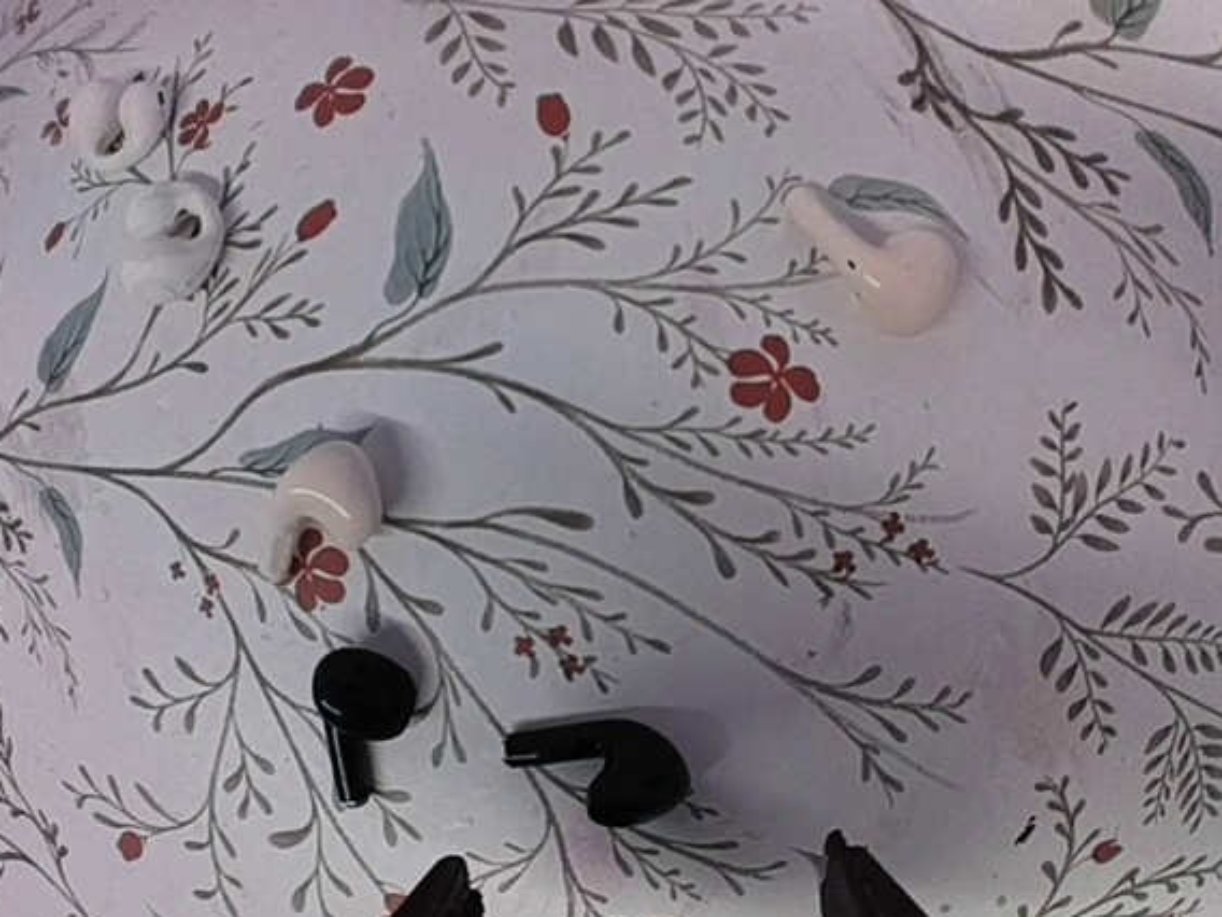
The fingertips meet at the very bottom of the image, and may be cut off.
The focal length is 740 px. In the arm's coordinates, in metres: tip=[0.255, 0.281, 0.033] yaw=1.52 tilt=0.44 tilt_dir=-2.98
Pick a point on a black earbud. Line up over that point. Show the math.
Black earbud: at (642, 784)
Going straight down, the gripper lands at: (666, 814)
Error right in the picture ≈ -0.004 m
Error up in the picture ≈ 0.010 m
Picture right, in the arm's axes = (cos(yaw), sin(yaw)) = (cos(1.52), sin(1.52)) = (0.051, 0.999)
Picture up, in the arm's axes = (-sin(yaw), cos(yaw)) = (-0.999, 0.051)
Move = error right * picture right + error up * picture up = -0.004 * (0.051, 0.999) + 0.010 * (-0.999, 0.051) = (-0.010, -0.003) m
Goal = tip + move = (0.255, 0.281) + (-0.010, -0.003) = (0.245, 0.278) m
Length of the move = sqrt((-0.010)^2 + (-0.003)^2) = 0.010 m
Lined up to begin with (within 0.02 m)? 0.010 < 0.02, so yes
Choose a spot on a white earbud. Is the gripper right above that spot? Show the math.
White earbud: at (330, 494)
Going straight down, the gripper lands at: (666, 814)
Error right in the picture ≈ -0.052 m
Error up in the picture ≈ 0.056 m
Picture right, in the arm's axes = (cos(yaw), sin(yaw)) = (cos(1.52), sin(1.52)) = (0.051, 0.999)
Picture up, in the arm's axes = (-sin(yaw), cos(yaw)) = (-0.999, 0.051)
Move = error right * picture right + error up * picture up = -0.052 * (0.051, 0.999) + 0.056 * (-0.999, 0.051) = (-0.059, -0.049) m
Goal = tip + move = (0.255, 0.281) + (-0.059, -0.049) = (0.196, 0.232) m
Length of the move = sqrt((-0.059)^2 + (-0.049)^2) = 0.077 m
Lined up (within 0.02 m)? 0.077 >= 0.02, so no
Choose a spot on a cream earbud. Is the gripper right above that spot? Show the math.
Cream earbud: at (119, 117)
Going straight down, the gripper lands at: (666, 814)
Error right in the picture ≈ -0.116 m
Error up in the picture ≈ 0.143 m
Picture right, in the arm's axes = (cos(yaw), sin(yaw)) = (cos(1.52), sin(1.52)) = (0.051, 0.999)
Picture up, in the arm's axes = (-sin(yaw), cos(yaw)) = (-0.999, 0.051)
Move = error right * picture right + error up * picture up = -0.116 * (0.051, 0.999) + 0.143 * (-0.999, 0.051) = (-0.149, -0.109) m
Goal = tip + move = (0.255, 0.281) + (-0.149, -0.109) = (0.106, 0.172) m
Length of the move = sqrt((-0.149)^2 + (-0.109)^2) = 0.185 m
Lined up (within 0.02 m)? 0.185 >= 0.02, so no
